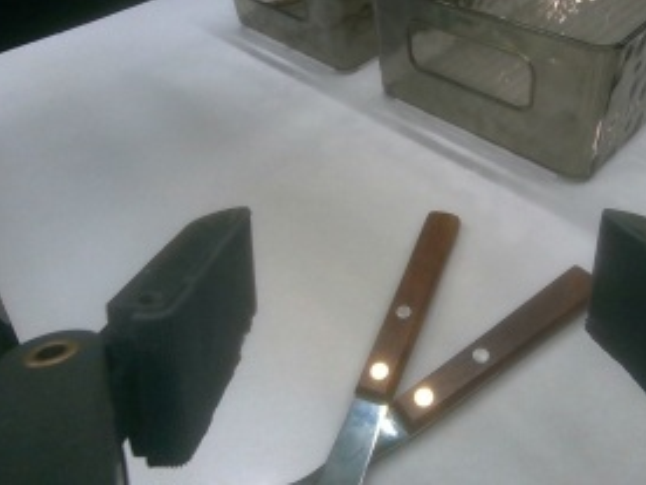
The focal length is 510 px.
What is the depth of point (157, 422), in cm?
6.9
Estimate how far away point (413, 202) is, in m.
0.267
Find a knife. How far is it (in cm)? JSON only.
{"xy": [558, 303], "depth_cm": 20.2}
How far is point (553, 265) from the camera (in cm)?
22.8
